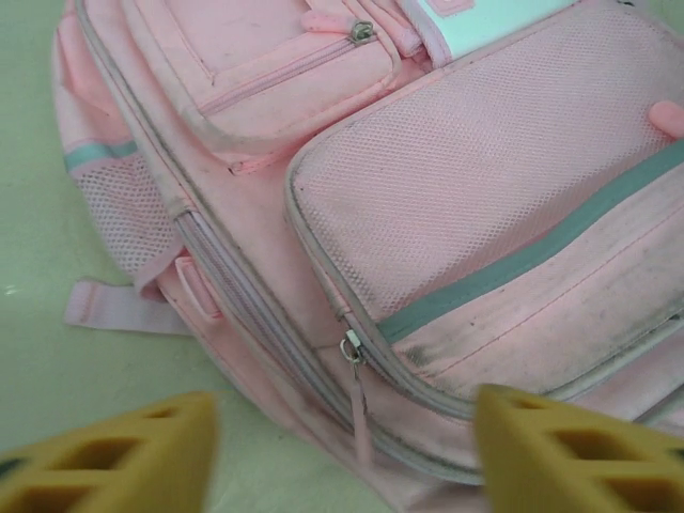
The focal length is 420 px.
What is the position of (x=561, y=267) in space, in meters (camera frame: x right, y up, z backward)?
(0.092, -0.006, -0.169)

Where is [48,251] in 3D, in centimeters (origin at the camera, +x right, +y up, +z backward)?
(-17.6, 0.1, -25.2)

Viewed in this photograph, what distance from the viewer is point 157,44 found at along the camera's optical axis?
218 mm

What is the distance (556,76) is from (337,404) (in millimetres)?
194

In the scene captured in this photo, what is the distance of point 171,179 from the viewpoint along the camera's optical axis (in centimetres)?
19.6

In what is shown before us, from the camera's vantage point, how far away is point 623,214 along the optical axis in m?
0.178

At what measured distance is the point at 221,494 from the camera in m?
0.202

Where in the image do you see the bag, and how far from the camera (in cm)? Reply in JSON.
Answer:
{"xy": [481, 182], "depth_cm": 19.2}

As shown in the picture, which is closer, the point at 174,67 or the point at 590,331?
the point at 590,331

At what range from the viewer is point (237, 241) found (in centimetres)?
18.4

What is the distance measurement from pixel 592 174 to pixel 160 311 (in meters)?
0.235

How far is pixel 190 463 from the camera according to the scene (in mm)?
80

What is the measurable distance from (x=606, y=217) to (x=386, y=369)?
0.381 ft

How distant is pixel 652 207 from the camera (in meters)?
0.180

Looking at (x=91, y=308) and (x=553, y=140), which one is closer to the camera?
(x=553, y=140)

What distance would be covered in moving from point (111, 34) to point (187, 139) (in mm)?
88

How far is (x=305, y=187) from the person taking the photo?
18.1cm

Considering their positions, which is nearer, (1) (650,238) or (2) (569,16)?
(1) (650,238)
